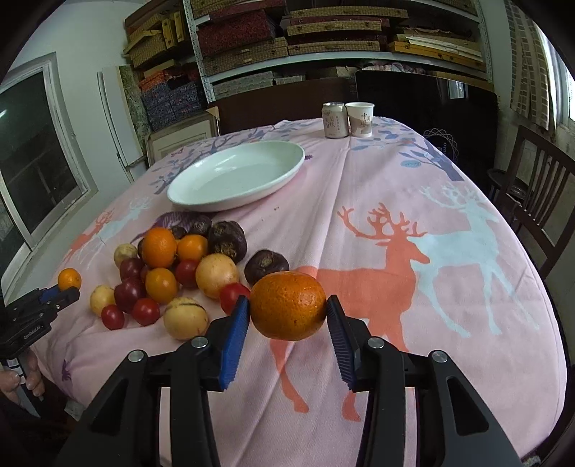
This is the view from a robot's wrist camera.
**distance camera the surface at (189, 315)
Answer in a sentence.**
The depth is 16.3 cm.

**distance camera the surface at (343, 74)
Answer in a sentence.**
The depth is 100.3 cm.

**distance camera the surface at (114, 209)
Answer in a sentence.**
The depth is 44.0 cm.

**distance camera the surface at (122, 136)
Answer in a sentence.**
The depth is 112.1 cm.

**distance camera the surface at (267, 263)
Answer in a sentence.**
The depth is 20.2 cm.

